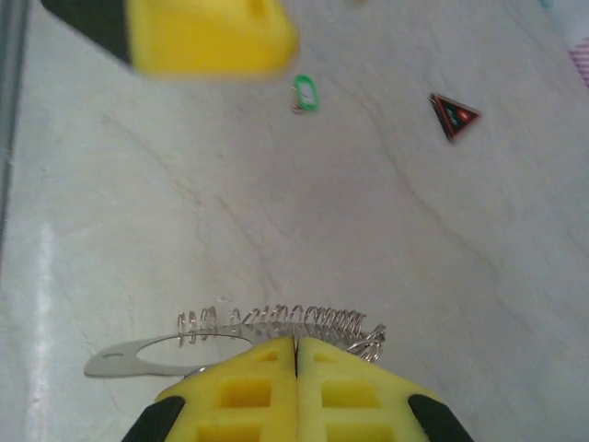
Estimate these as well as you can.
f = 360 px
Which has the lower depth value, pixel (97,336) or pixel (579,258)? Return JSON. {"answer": "pixel (97,336)"}
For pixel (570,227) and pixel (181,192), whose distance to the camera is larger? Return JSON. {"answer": "pixel (570,227)"}
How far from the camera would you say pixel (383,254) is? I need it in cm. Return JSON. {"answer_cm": 34.4}
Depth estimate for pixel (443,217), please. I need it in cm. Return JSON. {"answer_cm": 37.5}
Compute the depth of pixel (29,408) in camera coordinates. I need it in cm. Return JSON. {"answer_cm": 24.4}
